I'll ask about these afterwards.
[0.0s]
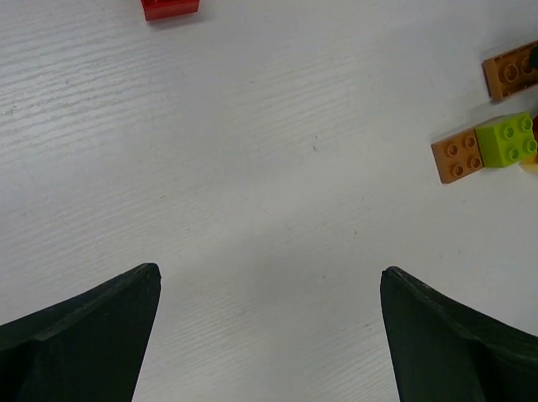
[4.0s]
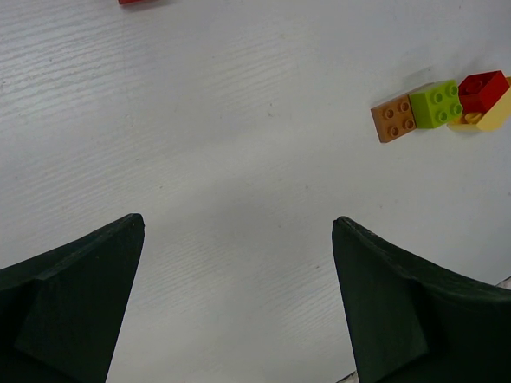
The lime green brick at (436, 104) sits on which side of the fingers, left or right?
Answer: right
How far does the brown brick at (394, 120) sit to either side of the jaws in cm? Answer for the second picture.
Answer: 13.1cm right
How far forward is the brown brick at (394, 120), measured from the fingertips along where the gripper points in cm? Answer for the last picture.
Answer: 14.5cm
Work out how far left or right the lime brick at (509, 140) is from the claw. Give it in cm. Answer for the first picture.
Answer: 16.3cm right
